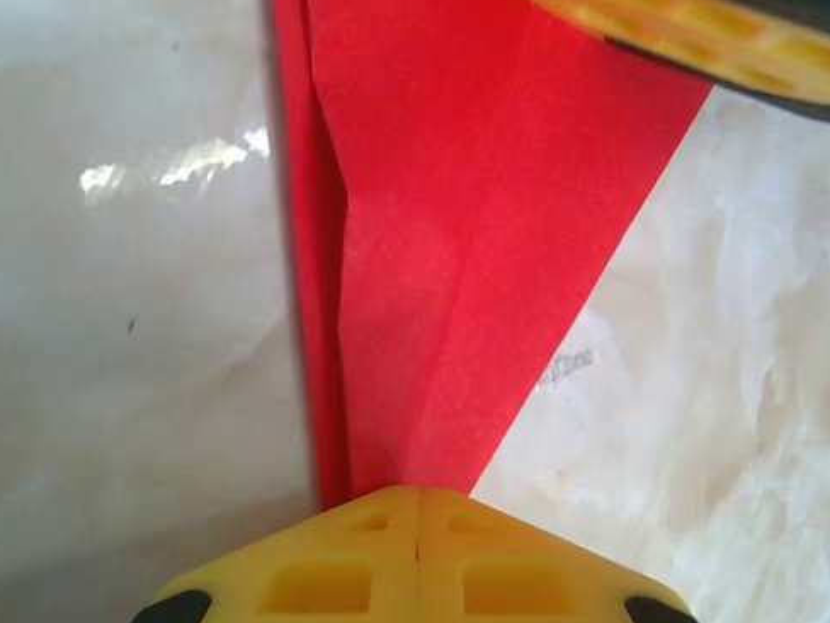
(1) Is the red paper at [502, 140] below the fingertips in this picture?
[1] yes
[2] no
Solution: [2] no
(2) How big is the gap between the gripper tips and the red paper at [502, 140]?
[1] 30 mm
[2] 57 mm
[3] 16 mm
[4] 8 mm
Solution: [2] 57 mm
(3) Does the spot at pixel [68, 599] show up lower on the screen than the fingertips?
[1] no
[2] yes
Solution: [2] yes
